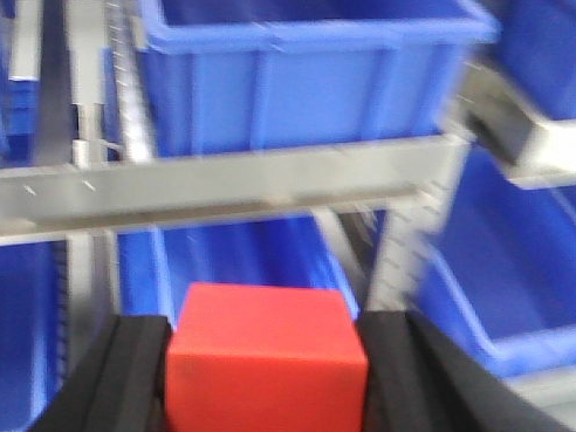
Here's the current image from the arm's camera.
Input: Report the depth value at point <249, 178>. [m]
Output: roughly 0.669 m
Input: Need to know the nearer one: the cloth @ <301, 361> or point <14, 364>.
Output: I can't tell, because I don't see any cloth.
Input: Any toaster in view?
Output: nope
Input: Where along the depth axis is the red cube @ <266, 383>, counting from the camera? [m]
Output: roughly 0.093 m
